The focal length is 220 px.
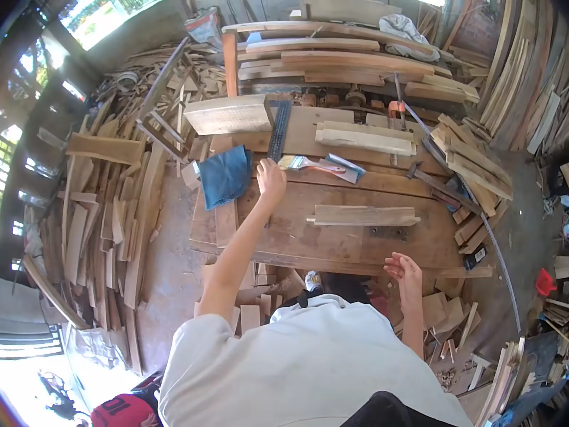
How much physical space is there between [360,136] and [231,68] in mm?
510

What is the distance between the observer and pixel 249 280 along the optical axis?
129.0cm

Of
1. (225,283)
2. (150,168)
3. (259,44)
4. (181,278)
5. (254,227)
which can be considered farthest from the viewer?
(150,168)

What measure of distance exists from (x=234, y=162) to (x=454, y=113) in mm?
991

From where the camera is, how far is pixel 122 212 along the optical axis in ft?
4.964

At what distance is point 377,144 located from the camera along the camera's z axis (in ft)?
1.879

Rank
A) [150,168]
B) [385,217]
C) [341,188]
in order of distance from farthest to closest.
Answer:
[150,168] → [341,188] → [385,217]

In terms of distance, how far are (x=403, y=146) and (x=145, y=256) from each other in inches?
77.08

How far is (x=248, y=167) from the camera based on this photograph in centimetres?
60.8

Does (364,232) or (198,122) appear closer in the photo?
(364,232)

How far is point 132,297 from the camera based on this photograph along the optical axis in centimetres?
147.6

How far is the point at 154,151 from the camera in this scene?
5.625 feet

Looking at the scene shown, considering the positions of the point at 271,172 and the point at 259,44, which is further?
the point at 259,44

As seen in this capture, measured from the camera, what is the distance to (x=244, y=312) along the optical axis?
136.3cm

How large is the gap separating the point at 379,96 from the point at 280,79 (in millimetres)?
451

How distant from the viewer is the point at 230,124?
0.638m

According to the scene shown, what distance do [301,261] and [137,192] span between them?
174.4 cm

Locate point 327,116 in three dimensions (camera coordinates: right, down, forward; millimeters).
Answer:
(135, -302, 628)

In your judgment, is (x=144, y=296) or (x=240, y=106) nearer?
(x=240, y=106)

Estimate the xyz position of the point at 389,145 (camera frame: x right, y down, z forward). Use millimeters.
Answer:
(308, -202, 571)

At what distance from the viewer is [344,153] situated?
61.2 cm

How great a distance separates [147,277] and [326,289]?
1468mm

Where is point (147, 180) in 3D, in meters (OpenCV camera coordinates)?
(-1.231, -0.294, 1.667)
